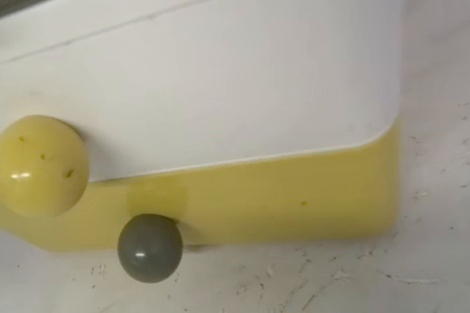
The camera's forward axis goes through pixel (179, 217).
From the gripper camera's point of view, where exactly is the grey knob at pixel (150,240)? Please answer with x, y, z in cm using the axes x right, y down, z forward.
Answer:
[-1.2, 1.2, 17.8]
